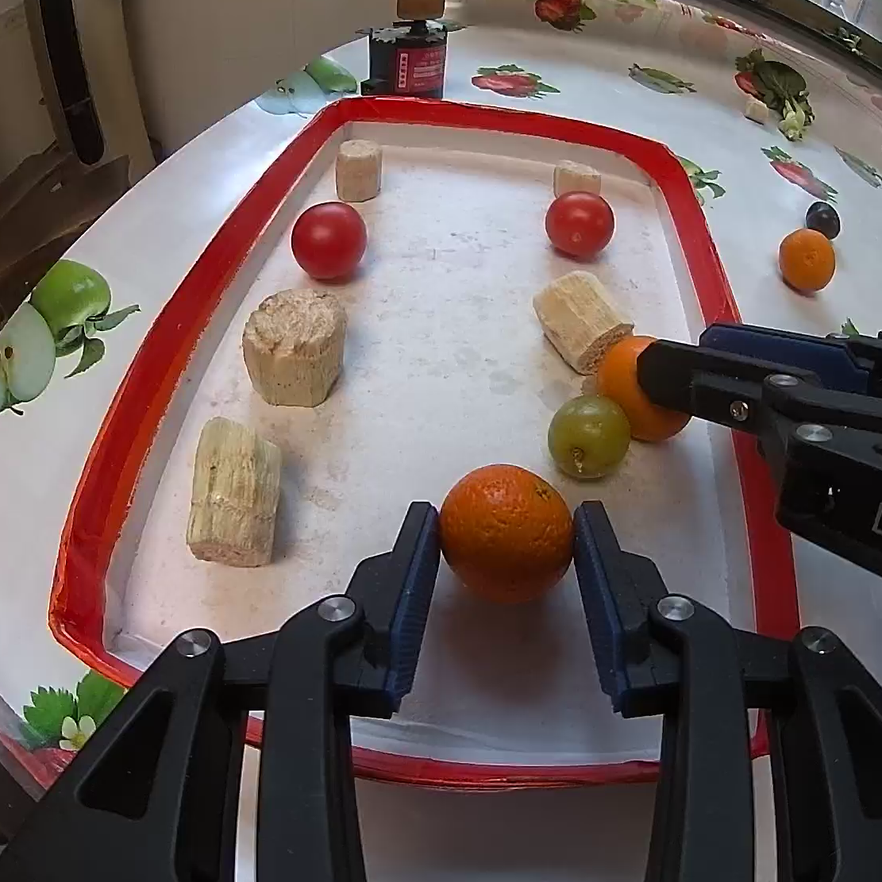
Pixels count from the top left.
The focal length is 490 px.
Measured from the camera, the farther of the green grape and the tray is the tray.
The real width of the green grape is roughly 1.0 in.
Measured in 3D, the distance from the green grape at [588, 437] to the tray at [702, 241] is 5.0 in.
